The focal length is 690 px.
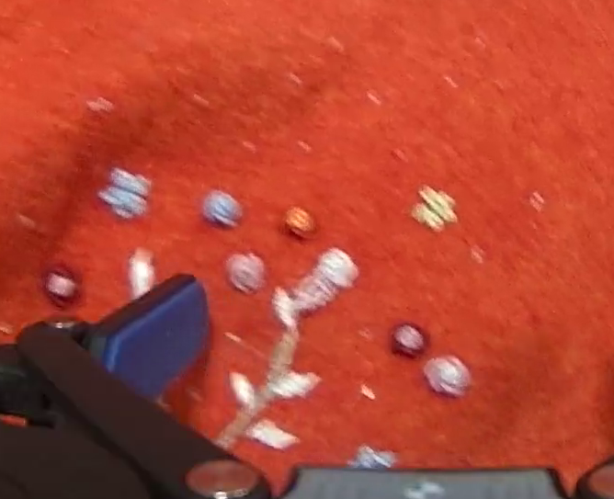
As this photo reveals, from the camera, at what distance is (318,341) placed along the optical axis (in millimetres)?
167

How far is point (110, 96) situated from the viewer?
16.6 cm

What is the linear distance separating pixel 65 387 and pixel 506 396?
0.379 ft

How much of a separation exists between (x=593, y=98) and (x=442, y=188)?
0.060 metres

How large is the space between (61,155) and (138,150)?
2.2 cm

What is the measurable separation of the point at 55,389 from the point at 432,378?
103 millimetres

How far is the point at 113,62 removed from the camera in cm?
18.3

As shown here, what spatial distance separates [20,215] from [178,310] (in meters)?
0.058

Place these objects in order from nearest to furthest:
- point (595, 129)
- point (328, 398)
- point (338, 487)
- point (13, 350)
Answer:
1. point (338, 487)
2. point (13, 350)
3. point (328, 398)
4. point (595, 129)

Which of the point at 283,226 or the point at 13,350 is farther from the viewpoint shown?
the point at 283,226

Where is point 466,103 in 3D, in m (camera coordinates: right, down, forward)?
(0.046, -0.042, 0.191)

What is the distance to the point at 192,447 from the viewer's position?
0.073 m

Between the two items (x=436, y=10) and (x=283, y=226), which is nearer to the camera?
(x=283, y=226)

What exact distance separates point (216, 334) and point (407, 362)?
47mm

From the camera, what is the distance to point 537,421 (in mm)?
163

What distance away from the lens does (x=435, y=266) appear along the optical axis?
0.175m

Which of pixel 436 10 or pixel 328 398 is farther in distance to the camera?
pixel 436 10

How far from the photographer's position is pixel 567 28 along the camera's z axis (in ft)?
0.664

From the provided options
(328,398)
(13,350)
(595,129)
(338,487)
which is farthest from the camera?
(595,129)

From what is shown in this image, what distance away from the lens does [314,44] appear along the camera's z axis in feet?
0.633

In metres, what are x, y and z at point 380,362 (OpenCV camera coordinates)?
(0.017, 0.028, 0.166)

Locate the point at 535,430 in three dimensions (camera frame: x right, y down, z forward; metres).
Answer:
(0.055, 0.048, 0.162)

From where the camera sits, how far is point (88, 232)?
167mm
